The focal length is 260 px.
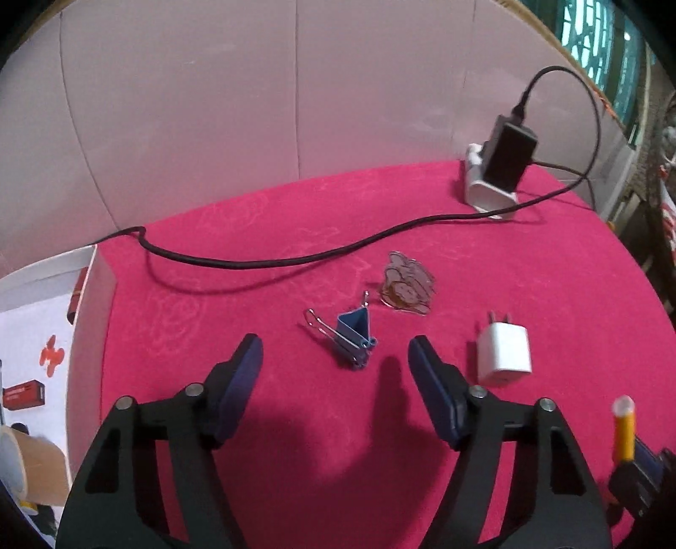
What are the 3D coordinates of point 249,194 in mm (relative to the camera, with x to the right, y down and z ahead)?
(-79, -77, 227)

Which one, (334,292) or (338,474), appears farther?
(334,292)

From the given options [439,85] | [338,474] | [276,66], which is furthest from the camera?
[439,85]

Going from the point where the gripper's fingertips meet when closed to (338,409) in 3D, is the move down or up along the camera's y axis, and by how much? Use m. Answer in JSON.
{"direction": "down", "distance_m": 0.030}

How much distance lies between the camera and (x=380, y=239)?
191 millimetres

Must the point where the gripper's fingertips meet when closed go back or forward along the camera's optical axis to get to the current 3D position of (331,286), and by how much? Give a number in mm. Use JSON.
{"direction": "forward", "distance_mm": 33}

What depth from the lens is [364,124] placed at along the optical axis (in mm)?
220

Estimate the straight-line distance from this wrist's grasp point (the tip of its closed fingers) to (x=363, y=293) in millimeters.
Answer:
42

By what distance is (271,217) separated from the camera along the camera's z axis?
0.205m

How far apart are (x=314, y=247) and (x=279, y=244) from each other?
2.6cm

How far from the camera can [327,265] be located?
0.568 ft

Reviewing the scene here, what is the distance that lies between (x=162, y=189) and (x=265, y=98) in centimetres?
12.1

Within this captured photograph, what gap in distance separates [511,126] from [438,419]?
22.4 centimetres

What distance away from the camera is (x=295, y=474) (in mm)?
94

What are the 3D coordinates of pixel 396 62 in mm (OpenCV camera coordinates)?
(59, -200, 177)

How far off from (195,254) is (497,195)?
0.873ft

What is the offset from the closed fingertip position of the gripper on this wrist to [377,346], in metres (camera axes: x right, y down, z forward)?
(0.024, 0.003, 0.007)

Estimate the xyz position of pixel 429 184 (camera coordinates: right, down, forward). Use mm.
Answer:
(100, -96, 247)

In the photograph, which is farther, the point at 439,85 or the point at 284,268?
the point at 439,85

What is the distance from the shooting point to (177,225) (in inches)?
7.85

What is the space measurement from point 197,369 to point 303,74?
0.743ft

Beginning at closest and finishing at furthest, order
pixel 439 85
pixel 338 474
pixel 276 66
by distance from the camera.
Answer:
pixel 338 474 → pixel 276 66 → pixel 439 85

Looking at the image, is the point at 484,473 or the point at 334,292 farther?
the point at 334,292

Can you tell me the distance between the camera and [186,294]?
15.4 cm

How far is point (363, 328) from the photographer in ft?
0.374

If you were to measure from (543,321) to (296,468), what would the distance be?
19.0 cm

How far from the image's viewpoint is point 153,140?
153 mm
